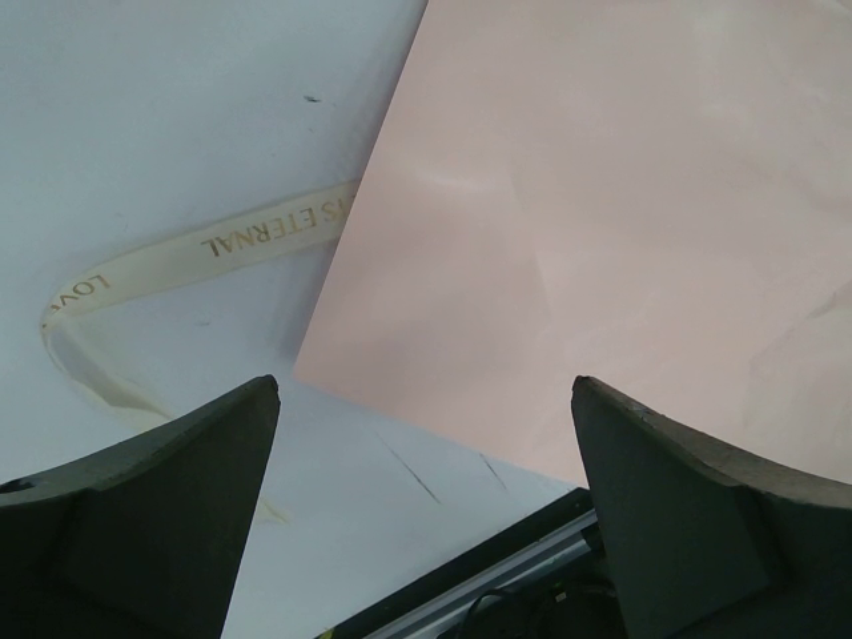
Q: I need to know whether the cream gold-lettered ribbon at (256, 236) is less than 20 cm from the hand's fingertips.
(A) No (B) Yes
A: (B) Yes
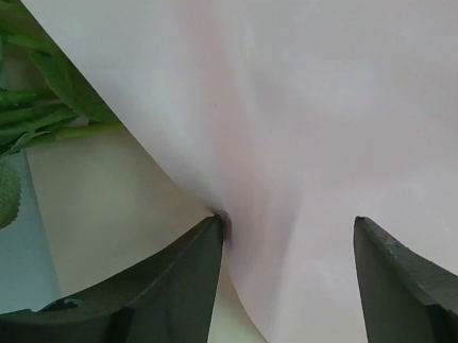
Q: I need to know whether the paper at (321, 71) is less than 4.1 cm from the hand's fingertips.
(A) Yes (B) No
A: (B) No
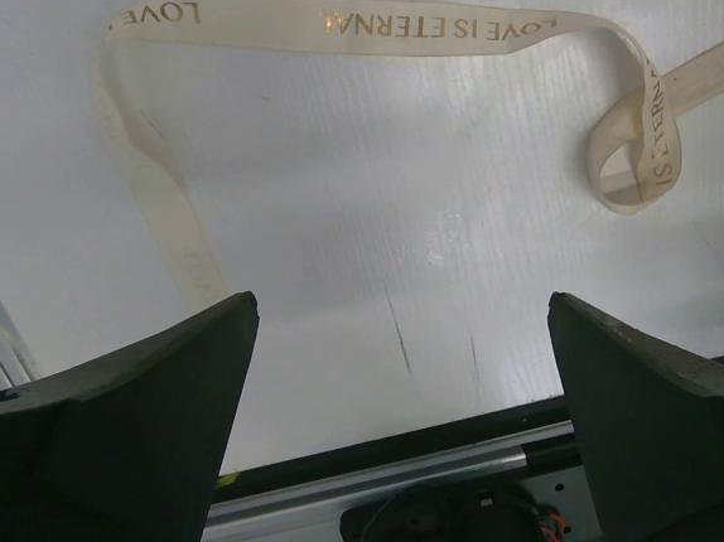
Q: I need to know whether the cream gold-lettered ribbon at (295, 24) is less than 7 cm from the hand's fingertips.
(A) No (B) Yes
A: (A) No
